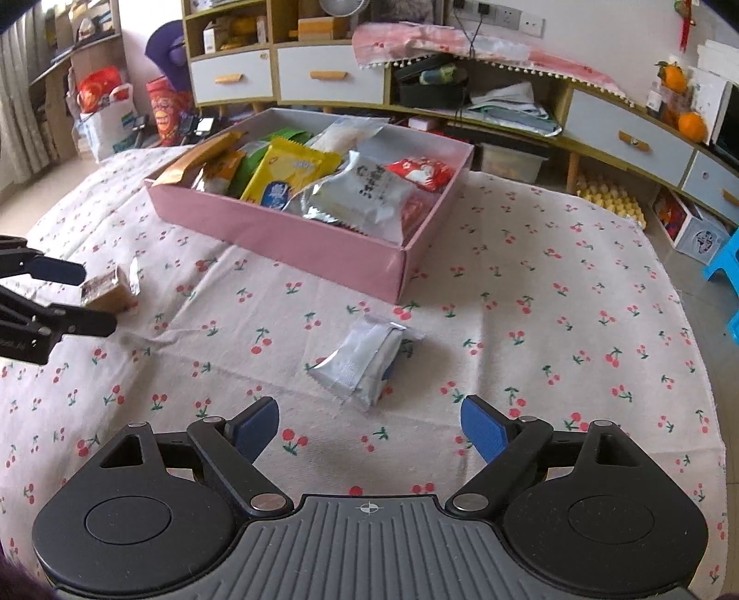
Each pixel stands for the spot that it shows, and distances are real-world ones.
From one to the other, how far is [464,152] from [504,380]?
23.9 centimetres

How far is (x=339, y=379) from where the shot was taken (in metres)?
0.176

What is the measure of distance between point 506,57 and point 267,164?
904 millimetres

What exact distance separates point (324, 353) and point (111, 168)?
0.504 m

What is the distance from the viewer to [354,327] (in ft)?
0.638

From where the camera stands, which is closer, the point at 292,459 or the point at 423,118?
the point at 292,459

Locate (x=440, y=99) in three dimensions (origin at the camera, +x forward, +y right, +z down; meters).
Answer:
(0.862, 0.208, -0.650)

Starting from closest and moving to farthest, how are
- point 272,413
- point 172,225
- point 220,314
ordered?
1. point 272,413
2. point 220,314
3. point 172,225

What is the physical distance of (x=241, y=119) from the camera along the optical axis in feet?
3.629

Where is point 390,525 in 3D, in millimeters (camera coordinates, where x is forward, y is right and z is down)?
(51, 3, 35)

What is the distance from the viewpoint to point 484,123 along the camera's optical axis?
0.863m

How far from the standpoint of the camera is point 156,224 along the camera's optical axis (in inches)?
10.97

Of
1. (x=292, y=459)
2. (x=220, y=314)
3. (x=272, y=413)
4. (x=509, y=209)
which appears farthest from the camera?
(x=509, y=209)

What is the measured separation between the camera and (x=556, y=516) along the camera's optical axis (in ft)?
0.156

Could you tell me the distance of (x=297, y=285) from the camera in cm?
23.3

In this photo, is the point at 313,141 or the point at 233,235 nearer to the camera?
the point at 233,235

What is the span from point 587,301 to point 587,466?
21.5 cm

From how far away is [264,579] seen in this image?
3.7cm

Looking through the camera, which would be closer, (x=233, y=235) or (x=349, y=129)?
(x=233, y=235)

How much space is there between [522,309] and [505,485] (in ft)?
0.608

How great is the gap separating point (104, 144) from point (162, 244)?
5.751 feet

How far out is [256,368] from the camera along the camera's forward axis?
189 mm

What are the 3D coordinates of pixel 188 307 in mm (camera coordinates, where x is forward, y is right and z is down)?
(215, -126, -7)
